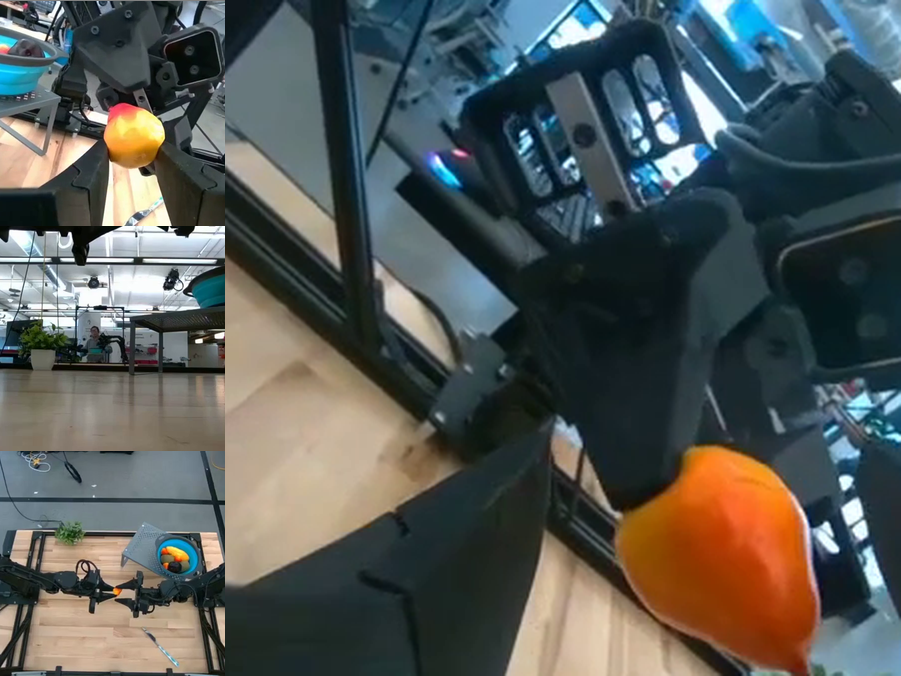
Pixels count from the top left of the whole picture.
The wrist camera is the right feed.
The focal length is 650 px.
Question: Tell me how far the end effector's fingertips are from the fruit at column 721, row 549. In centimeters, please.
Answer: approx. 1.6 centimetres

